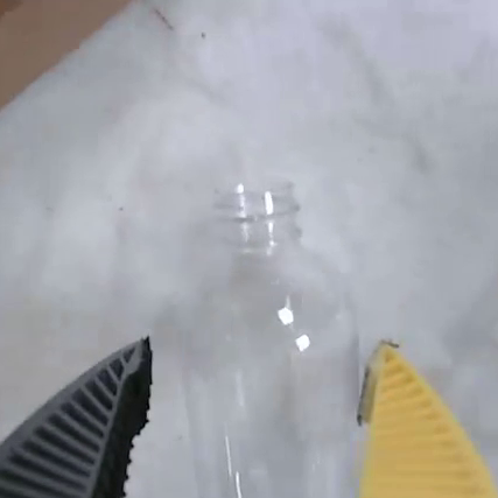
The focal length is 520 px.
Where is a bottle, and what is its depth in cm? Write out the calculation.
Pixel: (269, 366)
Edges: (183, 379), (357, 360)
Apparent size = √((357 − 183)² + (379 − 360)²) = 175 px
Actual size ≈ 5.0 cm
Depth = focal length × actual size ÷ apparent size = 520 × 5.0 ÷ 175 = 14.9 cm
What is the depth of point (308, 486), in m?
0.155
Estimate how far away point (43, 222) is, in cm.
14.0
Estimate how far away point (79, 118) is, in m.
0.135
